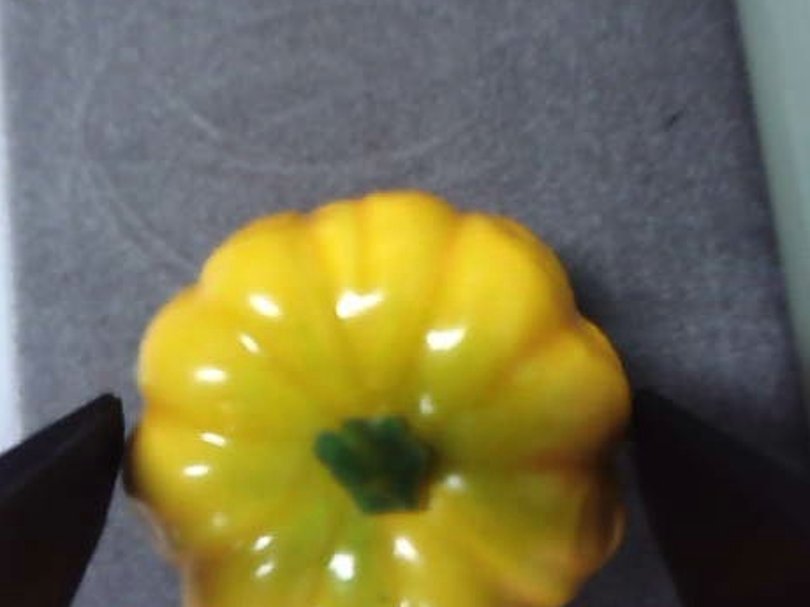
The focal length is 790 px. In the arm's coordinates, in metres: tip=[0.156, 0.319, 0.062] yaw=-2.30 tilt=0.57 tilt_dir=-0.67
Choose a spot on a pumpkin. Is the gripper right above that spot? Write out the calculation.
Pumpkin: at (398, 319)
Where the gripper would land: (383, 418)
Gap right in the image: about 0.002 m
Gap up in the image: about 0.014 m
Image right, in the arm's axes = (cos(yaw), sin(yaw)) = (cos(-2.30), sin(-2.30)) = (-0.666, -0.746)
Image up, in the arm's axes = (-sin(yaw), cos(yaw)) = (0.746, -0.666)
Move = gap right * image right + gap up * image up = 0.002 * (-0.666, -0.746) + 0.014 * (0.746, -0.666) = (0.009, -0.011) m
Goal = tip + move = (0.156, 0.319) + (0.009, -0.011) = (0.165, 0.308) m
Length of the move = sqrt(0.009^2 + (-0.011)^2) = 0.014 m
Lined up (within 0.02 m)? 0.014 < 0.02, so yes
